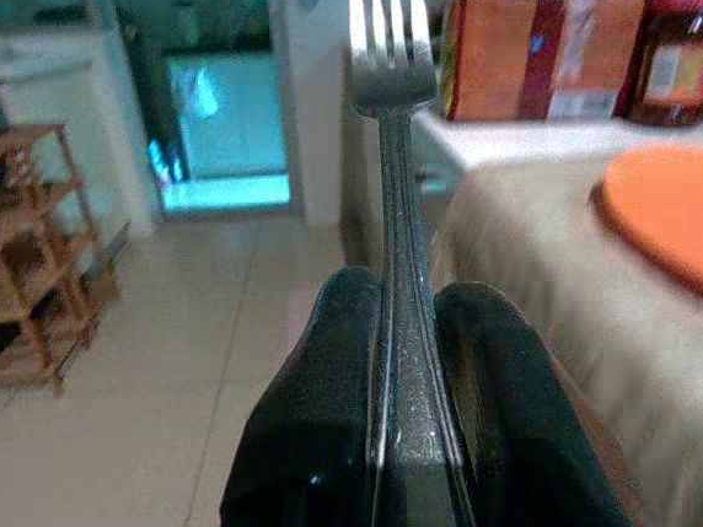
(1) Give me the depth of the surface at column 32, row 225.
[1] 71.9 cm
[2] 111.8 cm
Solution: [2] 111.8 cm
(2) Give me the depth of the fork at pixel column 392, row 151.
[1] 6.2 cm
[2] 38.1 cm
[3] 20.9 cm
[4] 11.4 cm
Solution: [4] 11.4 cm
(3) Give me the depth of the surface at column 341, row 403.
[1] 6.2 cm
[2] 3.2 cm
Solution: [1] 6.2 cm
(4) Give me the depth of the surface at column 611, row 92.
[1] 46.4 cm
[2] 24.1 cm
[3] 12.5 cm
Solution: [1] 46.4 cm
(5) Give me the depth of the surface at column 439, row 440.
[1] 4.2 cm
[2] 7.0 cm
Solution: [2] 7.0 cm
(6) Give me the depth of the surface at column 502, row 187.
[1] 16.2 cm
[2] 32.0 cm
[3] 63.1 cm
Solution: [2] 32.0 cm
